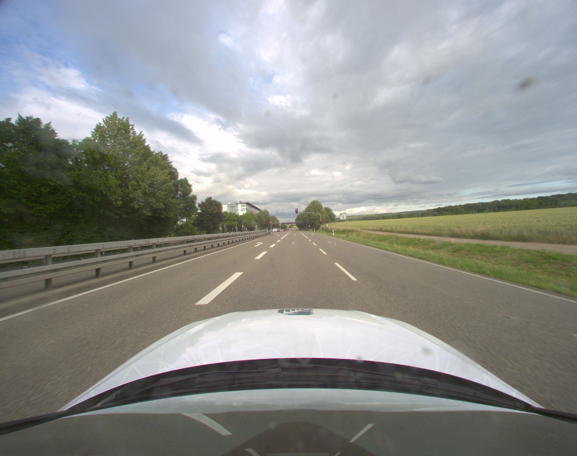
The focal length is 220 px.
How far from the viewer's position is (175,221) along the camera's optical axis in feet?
110

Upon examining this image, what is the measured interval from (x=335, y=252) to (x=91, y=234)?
72.4ft

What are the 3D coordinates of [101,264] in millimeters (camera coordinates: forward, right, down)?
(6410, -5676, 1094)

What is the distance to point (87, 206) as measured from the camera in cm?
1847

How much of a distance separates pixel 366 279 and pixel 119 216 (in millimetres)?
26385

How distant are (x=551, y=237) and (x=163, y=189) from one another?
30.0 metres

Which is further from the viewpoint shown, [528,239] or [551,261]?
[528,239]

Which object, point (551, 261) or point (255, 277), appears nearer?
point (255, 277)

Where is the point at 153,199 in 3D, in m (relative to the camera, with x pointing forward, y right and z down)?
(22.26, -14.34, -2.75)

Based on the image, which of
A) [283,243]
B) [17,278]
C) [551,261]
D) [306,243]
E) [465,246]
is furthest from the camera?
[283,243]

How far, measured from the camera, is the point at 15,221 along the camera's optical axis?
48.6ft

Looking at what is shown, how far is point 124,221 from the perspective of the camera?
23558 mm

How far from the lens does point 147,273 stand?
755 centimetres

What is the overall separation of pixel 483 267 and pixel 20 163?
25.3 metres

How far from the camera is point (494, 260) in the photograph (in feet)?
31.7

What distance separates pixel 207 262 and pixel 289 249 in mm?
6116

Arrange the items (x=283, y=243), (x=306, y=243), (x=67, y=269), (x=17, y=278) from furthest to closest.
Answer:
(x=283, y=243)
(x=306, y=243)
(x=67, y=269)
(x=17, y=278)

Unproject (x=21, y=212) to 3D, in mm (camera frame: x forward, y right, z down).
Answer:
(14585, -18294, -921)

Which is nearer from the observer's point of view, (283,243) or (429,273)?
(429,273)

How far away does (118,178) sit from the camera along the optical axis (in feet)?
69.8

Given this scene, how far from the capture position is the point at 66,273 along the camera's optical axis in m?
5.43

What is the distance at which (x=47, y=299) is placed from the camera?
469 centimetres

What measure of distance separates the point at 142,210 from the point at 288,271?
21990mm
